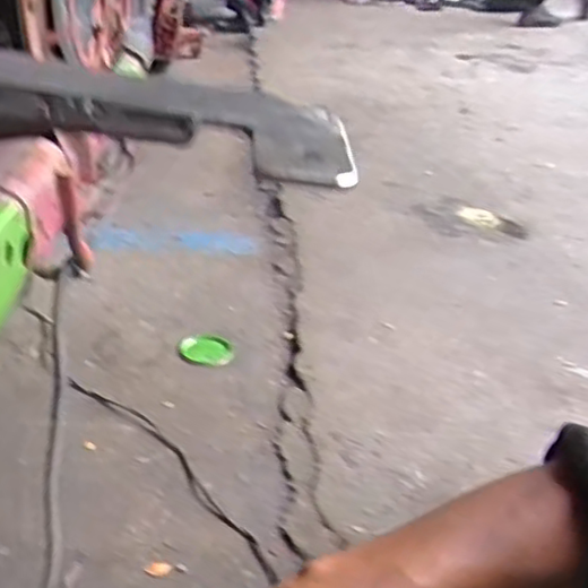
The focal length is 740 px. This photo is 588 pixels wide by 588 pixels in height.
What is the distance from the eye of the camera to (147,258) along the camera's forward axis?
68.87 inches

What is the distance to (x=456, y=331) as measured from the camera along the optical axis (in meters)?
1.520

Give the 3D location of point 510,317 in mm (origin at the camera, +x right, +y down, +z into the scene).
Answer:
(435, 51, 1575)

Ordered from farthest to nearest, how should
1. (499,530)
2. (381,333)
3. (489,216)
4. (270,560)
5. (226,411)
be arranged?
(489,216) → (381,333) → (226,411) → (270,560) → (499,530)

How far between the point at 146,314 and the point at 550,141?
1850 millimetres

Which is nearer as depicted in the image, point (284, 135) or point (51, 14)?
point (284, 135)

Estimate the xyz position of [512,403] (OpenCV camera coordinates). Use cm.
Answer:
(36.8, 18.9, 130.5)

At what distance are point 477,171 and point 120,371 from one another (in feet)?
5.147

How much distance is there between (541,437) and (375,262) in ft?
2.032

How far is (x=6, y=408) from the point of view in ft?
4.088

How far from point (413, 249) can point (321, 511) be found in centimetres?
97.3

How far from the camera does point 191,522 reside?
3.282ft

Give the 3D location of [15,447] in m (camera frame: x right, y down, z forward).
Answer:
(-0.464, 0.255, 1.182)

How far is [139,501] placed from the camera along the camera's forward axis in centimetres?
103.2

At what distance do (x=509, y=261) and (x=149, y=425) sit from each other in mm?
1021

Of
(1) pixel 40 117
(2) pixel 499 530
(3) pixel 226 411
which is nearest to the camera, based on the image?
(1) pixel 40 117

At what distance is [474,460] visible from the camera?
115.7 centimetres

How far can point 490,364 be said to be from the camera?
1410 millimetres

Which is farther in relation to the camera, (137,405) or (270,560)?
(137,405)

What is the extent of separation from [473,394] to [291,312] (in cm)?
40.1

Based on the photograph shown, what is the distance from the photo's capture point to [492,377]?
54.34 inches

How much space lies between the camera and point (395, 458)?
114.3cm

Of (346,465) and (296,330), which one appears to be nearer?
(346,465)
